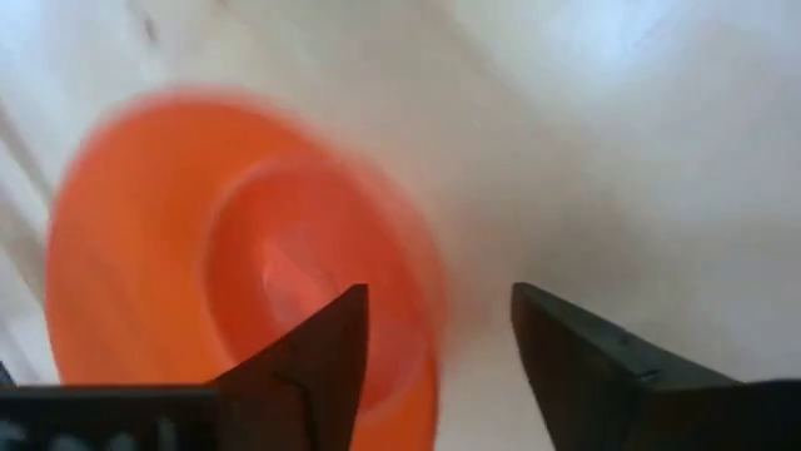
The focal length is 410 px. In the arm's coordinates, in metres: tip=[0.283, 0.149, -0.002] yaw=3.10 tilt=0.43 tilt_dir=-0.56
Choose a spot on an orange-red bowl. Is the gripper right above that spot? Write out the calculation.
Orange-red bowl: pixel (238, 251)
Going straight down, the gripper lands at: (450, 285)
Gap right in the image ~ -0.076 m
Gap up in the image ~ 0.005 m
Image right, in the arm's axes = (cos(yaw), sin(yaw)) = (cos(3.10), sin(3.10)) = (-0.999, 0.042)
Image up, in the arm's axes = (-sin(yaw), cos(yaw)) = (-0.042, -0.999)
Move = gap right * image right + gap up * image up = -0.076 * (-0.999, 0.042) + 0.005 * (-0.042, -0.999) = (0.076, -0.008) m
Goal = tip + move = (0.283, 0.149) + (0.076, -0.008) = (0.359, 0.141) m
Length of the move = sqrt(0.076**2 + (-0.008)**2) = 0.076 m
Lined up (within 0.02 m)? 0.076 >= 0.02, so no
